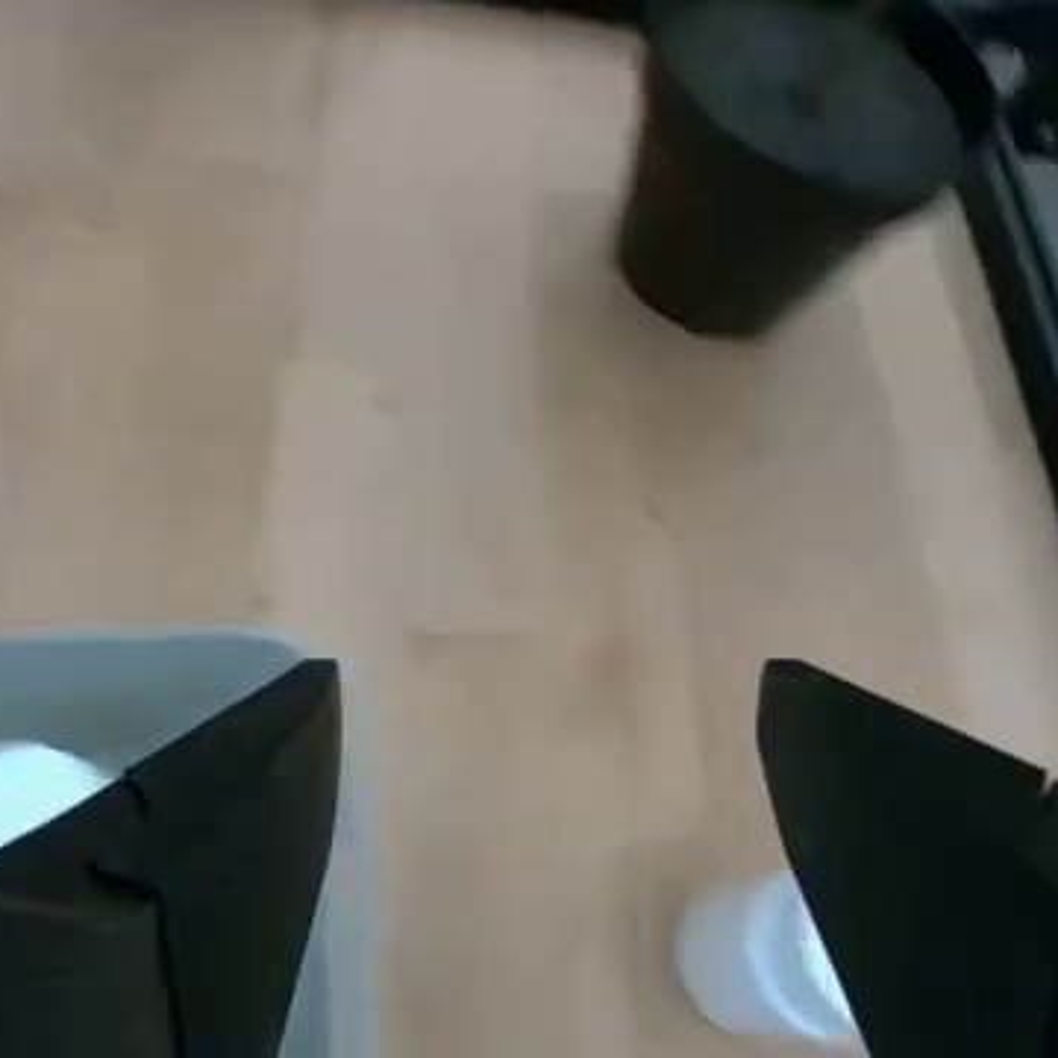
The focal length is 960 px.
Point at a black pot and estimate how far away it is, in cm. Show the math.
Location: (771, 171)
Opposite edges: (636, 168), (959, 168)
Apparent size = 959 - 636 = 323 px
Physical size ≈ 10.4 cm
Depth = focal length * physical size / apparent size = 960 * 10.4 / 323 = 30.9 cm
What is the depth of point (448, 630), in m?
0.307
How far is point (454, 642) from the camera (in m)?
0.306
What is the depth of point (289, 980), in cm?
8.6
